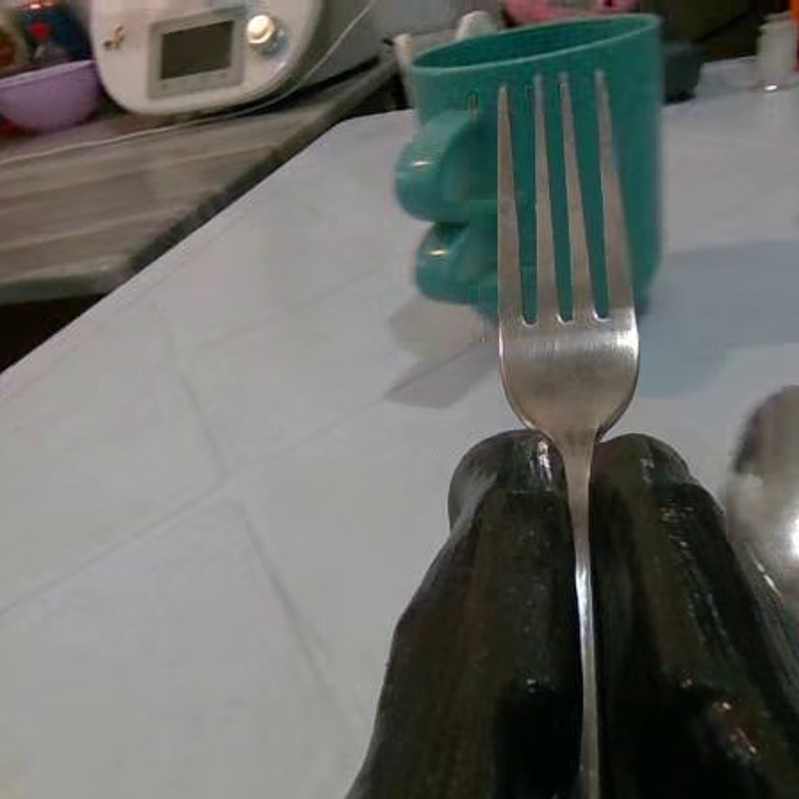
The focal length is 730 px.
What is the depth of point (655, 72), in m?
0.221
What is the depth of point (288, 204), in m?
0.490
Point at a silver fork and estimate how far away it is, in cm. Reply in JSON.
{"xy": [566, 370], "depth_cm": 11.7}
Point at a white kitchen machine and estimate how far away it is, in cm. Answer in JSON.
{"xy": [170, 54], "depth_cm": 79.2}
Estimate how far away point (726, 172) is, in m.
0.387
